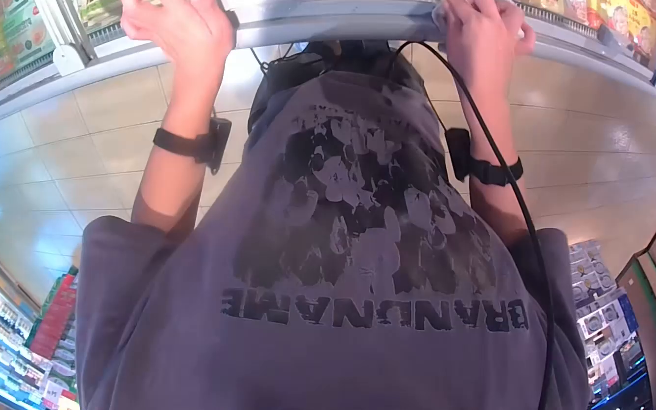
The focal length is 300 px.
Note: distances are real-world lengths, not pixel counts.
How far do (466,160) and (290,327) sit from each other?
1.015ft

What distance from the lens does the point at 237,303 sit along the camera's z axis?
7.45 inches

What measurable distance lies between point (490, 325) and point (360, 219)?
0.136 metres

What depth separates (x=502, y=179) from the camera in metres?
0.310

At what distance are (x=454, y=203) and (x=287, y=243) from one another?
0.572ft

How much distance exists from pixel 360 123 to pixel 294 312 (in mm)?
276

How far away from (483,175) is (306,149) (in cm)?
21.6

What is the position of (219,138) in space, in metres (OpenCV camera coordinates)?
(-0.147, -0.091, 0.386)

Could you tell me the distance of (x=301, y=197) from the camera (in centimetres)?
26.1

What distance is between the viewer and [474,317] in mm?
183

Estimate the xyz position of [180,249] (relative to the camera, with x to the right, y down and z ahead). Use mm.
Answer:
(-135, 43, 252)

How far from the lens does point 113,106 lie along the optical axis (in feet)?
4.754

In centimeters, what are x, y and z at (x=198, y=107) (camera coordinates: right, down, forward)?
(-14.7, -11.3, 31.0)

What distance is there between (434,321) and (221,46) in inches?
13.07

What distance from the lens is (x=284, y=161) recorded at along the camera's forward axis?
0.300m

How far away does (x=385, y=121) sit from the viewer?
409mm

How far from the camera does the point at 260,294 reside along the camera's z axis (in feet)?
0.637

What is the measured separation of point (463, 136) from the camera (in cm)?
36.3
